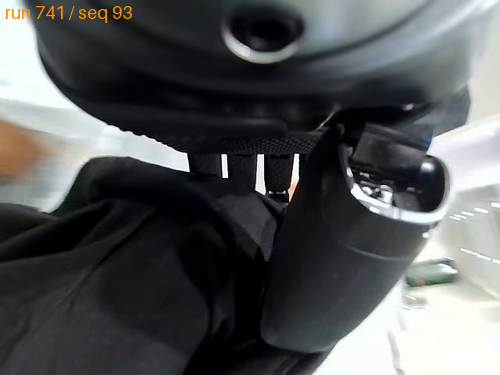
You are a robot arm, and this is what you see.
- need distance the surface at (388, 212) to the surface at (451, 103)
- 37 millimetres
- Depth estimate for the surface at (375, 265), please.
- 67 millimetres
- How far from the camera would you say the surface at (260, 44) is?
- 49 millimetres
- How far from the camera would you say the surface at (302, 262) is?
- 76 millimetres
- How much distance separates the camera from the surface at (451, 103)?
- 66 millimetres
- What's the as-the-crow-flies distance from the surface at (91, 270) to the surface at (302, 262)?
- 77 millimetres
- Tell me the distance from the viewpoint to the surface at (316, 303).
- 76 millimetres
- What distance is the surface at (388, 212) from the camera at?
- 61 millimetres
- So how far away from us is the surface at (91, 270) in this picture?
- 87 millimetres
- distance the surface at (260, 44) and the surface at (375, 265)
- 63 millimetres
